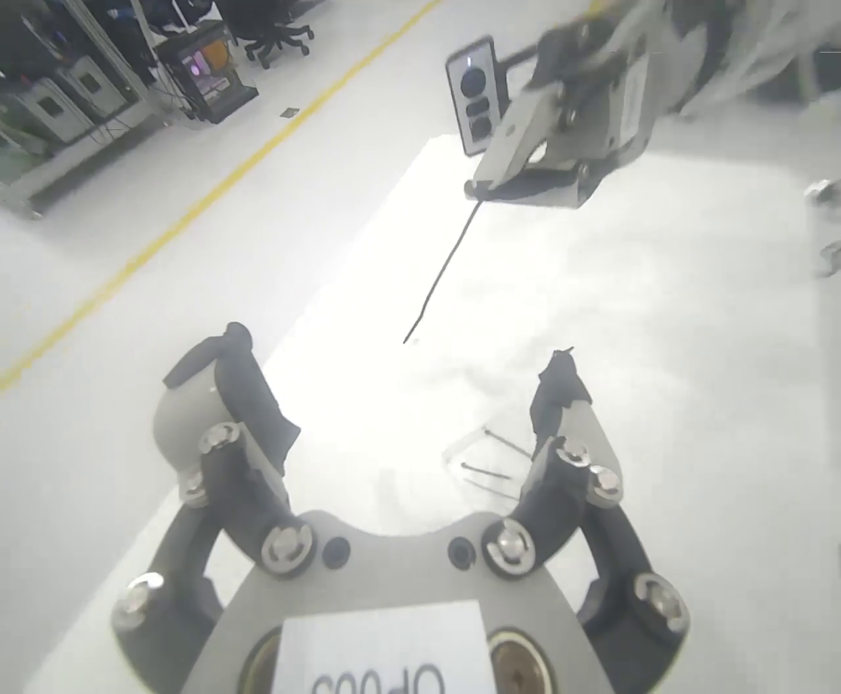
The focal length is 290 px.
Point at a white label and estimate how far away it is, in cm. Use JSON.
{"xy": [424, 649], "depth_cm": 4.5}
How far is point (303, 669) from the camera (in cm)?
4.4
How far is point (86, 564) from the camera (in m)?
0.955
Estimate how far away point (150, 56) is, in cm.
225.5
